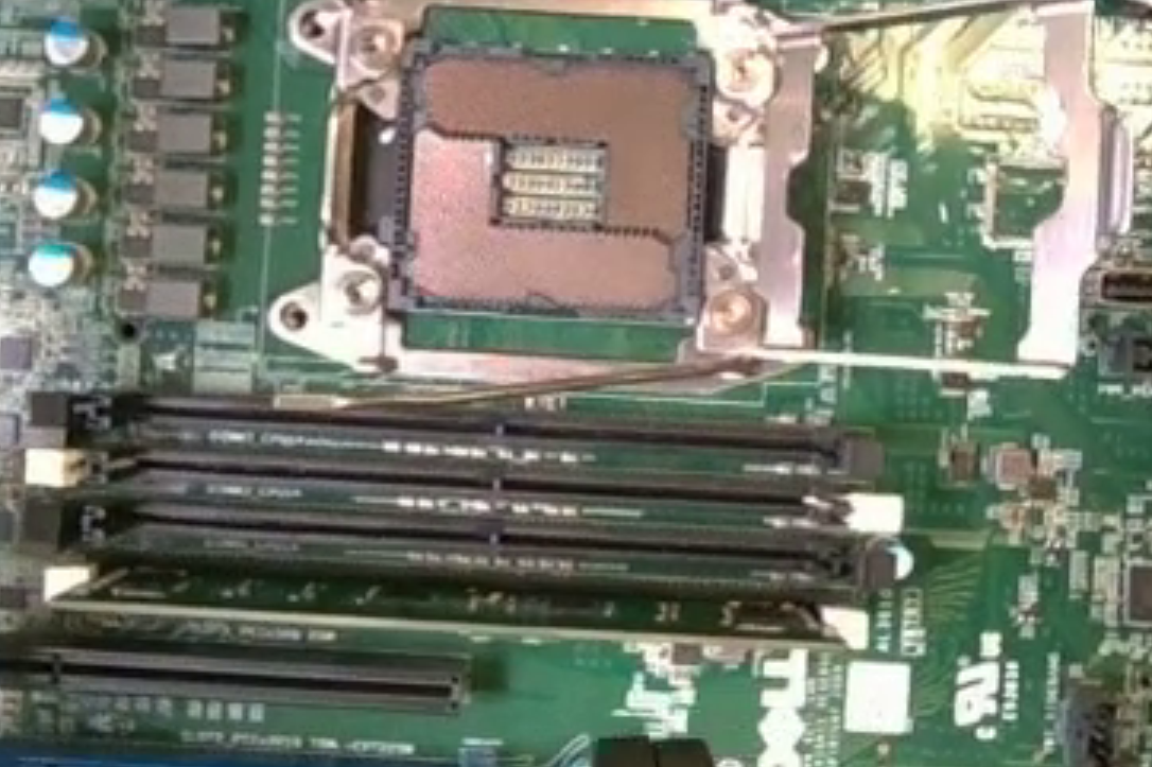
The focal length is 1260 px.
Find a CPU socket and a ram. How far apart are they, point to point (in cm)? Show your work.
CPU socket: pixel (545, 186), depth ≈ 24.1 cm
Ram: pixel (450, 577), depth ≈ 23.6 cm
Difference across the image ≈ 7.6 cm
Depth difference = 24.1 - 23.6 = 0.5 cm
Distance = √(difference across the image² + depth difference²) = √(7.6² + 0.5²) = 7.6 cm
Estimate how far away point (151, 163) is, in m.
0.242
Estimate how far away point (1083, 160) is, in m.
0.190
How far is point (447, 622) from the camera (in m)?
0.208
